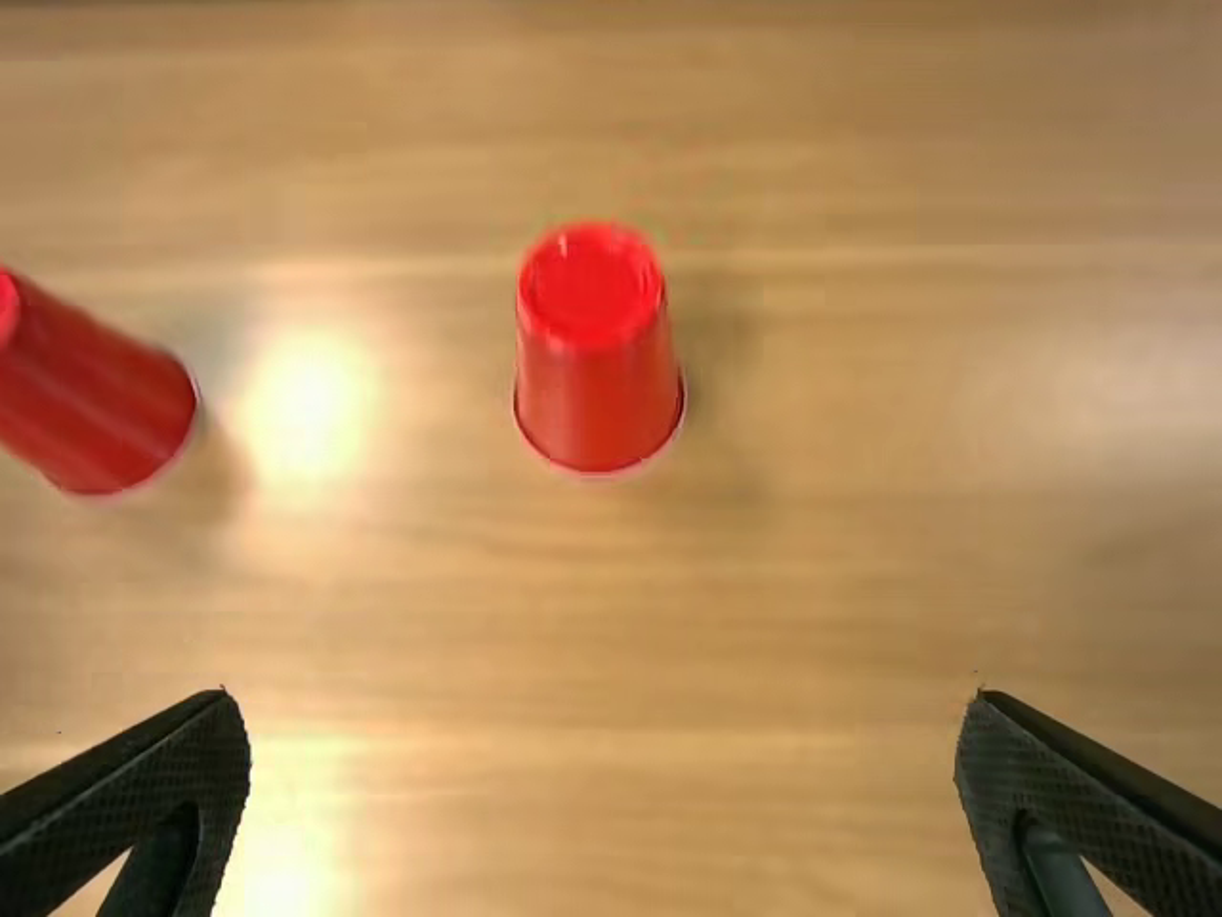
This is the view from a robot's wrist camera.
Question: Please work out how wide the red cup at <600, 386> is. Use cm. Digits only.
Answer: 6.8

